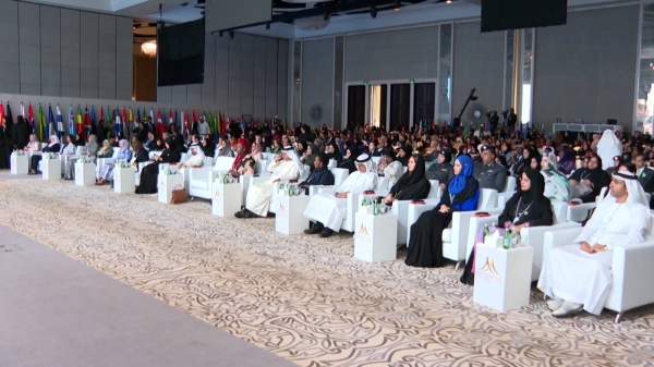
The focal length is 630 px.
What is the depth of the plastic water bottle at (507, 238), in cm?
511.3
